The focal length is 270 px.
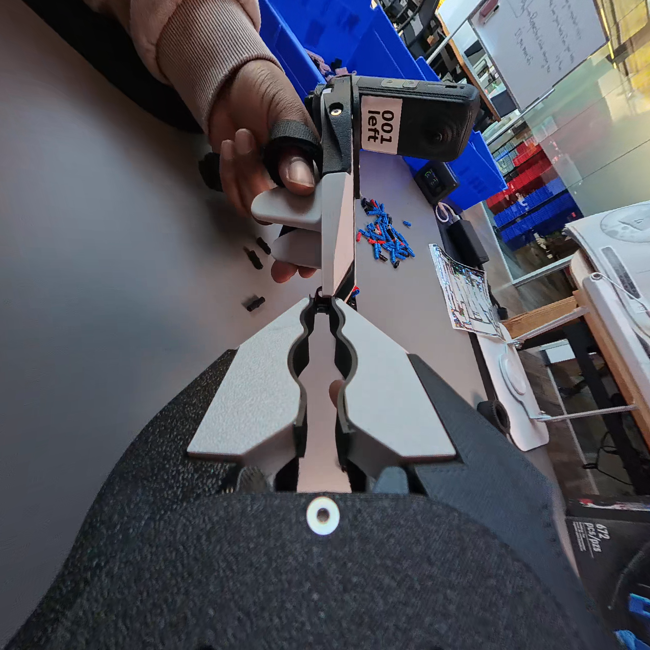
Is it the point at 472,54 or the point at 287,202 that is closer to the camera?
the point at 287,202

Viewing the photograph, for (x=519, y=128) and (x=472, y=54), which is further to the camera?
(x=519, y=128)

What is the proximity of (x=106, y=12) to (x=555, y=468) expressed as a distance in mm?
3237

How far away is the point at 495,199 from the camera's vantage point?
15.105ft

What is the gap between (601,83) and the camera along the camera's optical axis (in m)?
3.598

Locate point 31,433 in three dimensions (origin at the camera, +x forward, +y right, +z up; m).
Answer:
(0.118, -0.126, -0.047)

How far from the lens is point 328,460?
0.202 meters

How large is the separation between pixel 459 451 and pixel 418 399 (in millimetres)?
16

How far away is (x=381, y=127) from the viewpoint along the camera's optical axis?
0.679 feet

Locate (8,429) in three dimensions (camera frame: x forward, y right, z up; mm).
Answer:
(114, -132, -44)

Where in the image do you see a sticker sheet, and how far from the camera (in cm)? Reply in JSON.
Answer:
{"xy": [464, 291], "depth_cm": 50.3}

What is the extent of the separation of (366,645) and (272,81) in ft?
0.796

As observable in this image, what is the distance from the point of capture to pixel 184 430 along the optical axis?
0.069m

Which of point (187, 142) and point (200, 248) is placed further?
point (187, 142)

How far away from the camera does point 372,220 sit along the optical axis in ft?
1.275

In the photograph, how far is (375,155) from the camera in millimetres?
483

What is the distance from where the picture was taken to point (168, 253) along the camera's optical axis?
7.28 inches

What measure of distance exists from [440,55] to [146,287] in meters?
3.947
